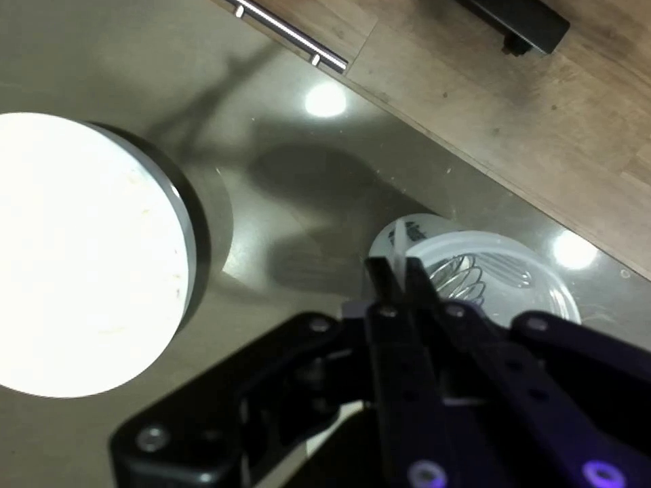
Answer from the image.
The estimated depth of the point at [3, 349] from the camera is 0.287 m.
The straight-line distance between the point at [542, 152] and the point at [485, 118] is 0.166 m.
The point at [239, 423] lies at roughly 0.091 m from the camera.
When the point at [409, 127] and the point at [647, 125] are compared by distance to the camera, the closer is the point at [409, 127].
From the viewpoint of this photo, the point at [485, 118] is 1.219 m away.
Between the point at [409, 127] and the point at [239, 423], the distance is 0.266 m.
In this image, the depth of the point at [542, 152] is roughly 1.242 m.
